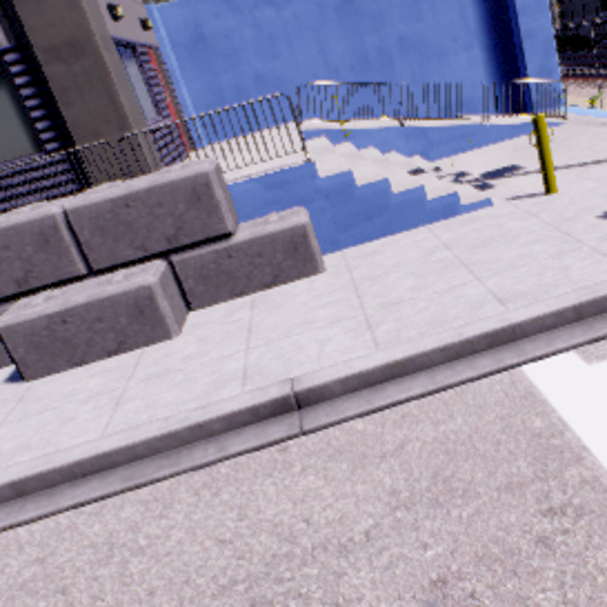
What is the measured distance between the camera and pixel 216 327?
30.9ft

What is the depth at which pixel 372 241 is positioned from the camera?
11.3m

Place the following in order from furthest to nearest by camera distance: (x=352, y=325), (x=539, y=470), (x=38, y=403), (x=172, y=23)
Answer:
1. (x=172, y=23)
2. (x=38, y=403)
3. (x=352, y=325)
4. (x=539, y=470)

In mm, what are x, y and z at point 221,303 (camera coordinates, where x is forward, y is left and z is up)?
(10468, 1060, -40)

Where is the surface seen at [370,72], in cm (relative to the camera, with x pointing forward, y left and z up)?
(2015, -200, 629)

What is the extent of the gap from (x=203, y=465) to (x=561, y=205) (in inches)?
254

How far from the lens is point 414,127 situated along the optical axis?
56.3ft

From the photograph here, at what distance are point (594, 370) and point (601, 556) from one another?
2352 mm

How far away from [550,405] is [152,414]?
390 centimetres

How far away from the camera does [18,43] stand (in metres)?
12.1

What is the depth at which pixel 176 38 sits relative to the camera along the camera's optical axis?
1990 cm

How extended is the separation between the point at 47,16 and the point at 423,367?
27.6 feet

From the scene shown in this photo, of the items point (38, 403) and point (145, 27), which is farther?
point (145, 27)

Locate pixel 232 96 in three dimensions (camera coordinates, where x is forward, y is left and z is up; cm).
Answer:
(2031, 168, 544)

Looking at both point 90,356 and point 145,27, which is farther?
point 145,27

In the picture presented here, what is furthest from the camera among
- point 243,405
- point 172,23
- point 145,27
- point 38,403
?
point 172,23

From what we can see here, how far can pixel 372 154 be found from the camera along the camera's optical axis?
15955 mm

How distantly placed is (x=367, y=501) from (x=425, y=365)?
1.93 m

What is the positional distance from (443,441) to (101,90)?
882 centimetres

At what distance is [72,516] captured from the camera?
645 centimetres

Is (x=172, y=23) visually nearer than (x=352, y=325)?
No

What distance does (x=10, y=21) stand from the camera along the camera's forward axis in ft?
39.4

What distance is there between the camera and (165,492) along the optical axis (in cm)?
630
